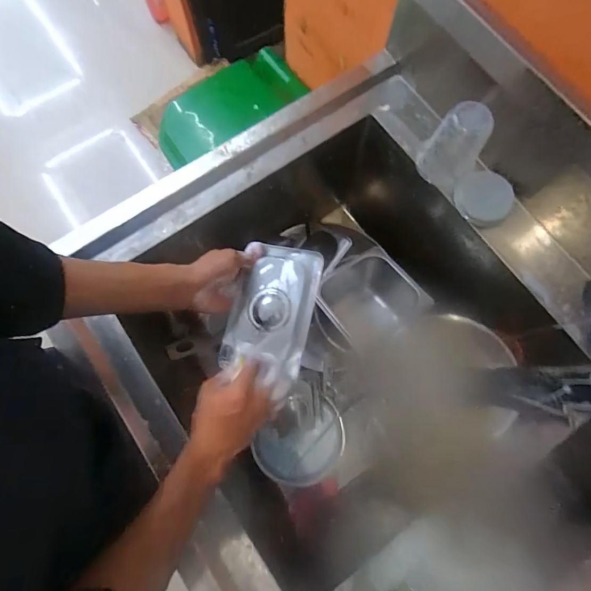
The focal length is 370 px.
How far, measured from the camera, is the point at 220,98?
3.382 ft

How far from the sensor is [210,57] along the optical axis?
5.963 ft

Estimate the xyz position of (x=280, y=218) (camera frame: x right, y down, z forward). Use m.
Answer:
(-0.033, -0.175, 0.830)

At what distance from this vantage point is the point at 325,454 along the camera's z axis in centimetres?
72.4

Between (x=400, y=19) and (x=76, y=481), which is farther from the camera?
(x=400, y=19)

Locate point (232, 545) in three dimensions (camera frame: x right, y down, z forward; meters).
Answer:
(-0.077, 0.304, 0.446)

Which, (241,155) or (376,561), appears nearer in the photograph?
(376,561)

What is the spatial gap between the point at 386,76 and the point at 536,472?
0.867m

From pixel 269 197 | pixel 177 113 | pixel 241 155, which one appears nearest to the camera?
pixel 241 155

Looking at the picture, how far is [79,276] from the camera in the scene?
396 mm

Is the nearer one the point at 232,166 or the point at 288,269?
the point at 288,269

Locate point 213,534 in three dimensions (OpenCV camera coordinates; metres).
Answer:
(-0.099, 0.289, 0.445)

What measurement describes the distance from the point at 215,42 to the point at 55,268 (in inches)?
70.44

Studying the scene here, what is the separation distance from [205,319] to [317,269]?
290 mm

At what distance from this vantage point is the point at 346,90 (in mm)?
603

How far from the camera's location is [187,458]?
1.210 ft

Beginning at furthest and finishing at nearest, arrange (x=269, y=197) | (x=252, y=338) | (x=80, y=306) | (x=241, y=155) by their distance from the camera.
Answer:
(x=269, y=197) → (x=241, y=155) → (x=252, y=338) → (x=80, y=306)

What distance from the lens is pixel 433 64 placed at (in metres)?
0.688

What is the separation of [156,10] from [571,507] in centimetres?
237.7

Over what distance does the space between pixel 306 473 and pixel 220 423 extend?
40.8 centimetres

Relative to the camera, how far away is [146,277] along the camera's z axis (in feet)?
1.394

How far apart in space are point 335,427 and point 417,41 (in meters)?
0.719

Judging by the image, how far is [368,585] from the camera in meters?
0.432
